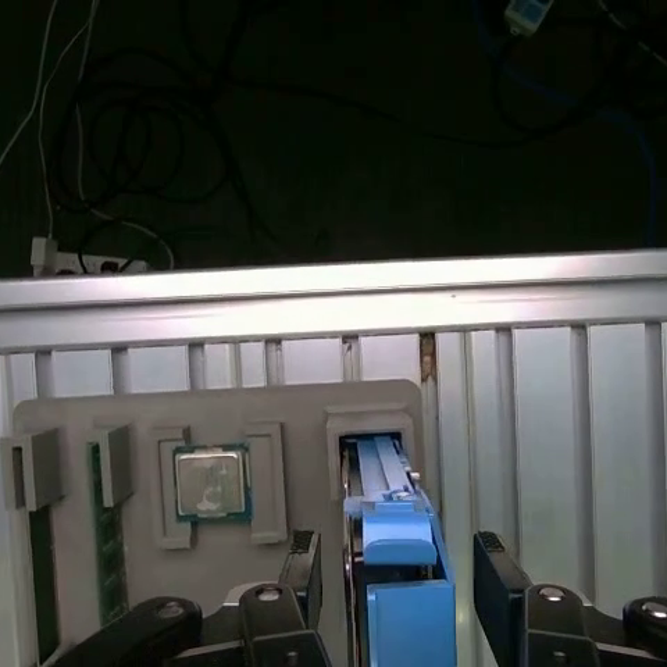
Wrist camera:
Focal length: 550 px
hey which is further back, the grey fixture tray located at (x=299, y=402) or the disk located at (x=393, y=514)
The grey fixture tray.
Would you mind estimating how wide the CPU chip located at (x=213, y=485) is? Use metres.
About 0.036 metres.
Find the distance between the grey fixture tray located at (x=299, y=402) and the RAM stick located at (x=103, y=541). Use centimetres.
About 11.2 centimetres.
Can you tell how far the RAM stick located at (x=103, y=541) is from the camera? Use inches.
About 10.0 inches.
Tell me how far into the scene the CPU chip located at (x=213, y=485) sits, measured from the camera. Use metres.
About 0.265 metres.
